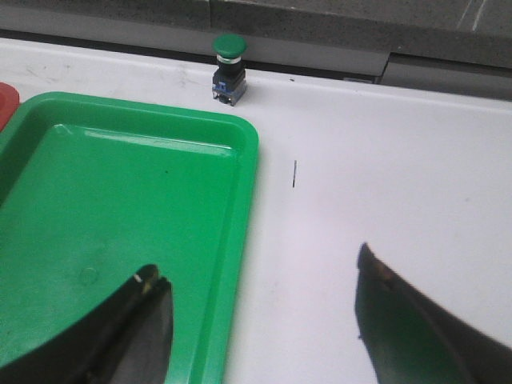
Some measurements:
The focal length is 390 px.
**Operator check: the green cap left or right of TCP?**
Left, as far as I can tell.

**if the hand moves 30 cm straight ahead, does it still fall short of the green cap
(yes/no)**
Yes

